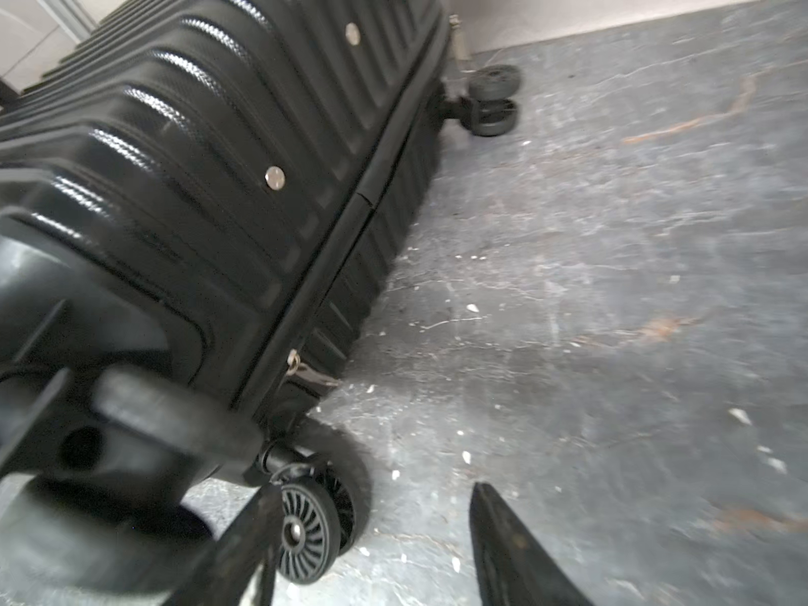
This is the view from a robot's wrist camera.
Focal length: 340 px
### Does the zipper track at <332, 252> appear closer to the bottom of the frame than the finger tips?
no

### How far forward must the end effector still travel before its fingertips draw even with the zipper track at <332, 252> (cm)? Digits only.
14

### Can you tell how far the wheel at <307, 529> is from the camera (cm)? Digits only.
20

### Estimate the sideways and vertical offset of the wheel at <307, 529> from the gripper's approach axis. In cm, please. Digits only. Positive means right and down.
[-5, 11]

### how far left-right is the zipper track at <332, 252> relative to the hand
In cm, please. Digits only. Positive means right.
-3

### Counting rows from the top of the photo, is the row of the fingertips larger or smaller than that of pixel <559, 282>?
larger

